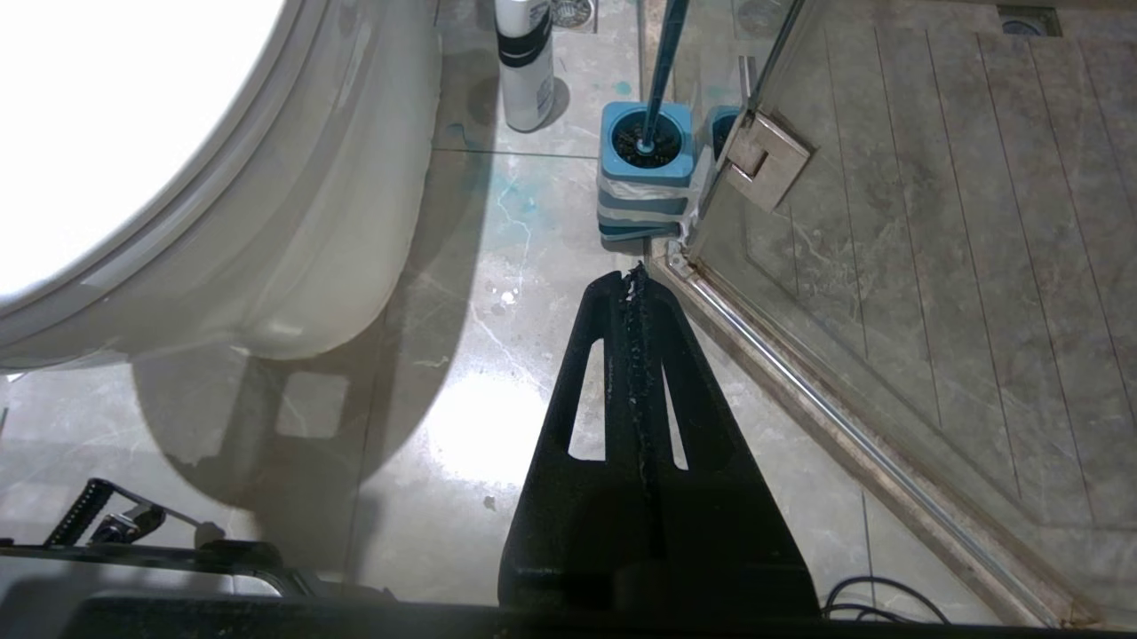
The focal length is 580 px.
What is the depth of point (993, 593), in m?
0.580
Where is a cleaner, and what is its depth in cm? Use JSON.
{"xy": [515, 38], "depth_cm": 68.4}
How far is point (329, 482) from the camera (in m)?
0.675
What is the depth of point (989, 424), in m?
0.489
